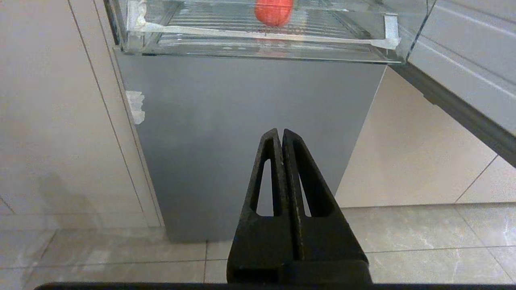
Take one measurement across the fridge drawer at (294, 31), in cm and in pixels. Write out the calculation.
True size ≈ 47.0 cm
Edges: (116, 31), (419, 31)
Size in pixels = 419 - 116 = 303 px
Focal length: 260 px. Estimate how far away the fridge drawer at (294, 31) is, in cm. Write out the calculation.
Distance from the camera = focal length * true size / size in pixels = 260 * 47.0 / 303 = 40.3 cm
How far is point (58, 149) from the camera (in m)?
0.785
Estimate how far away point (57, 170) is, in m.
0.838
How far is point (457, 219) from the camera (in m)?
1.159
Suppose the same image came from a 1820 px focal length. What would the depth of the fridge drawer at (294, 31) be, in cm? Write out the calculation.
Distance from the camera = focal length * true size / size in pixels = 1820 * 47.0 / 303 = 282.3 cm
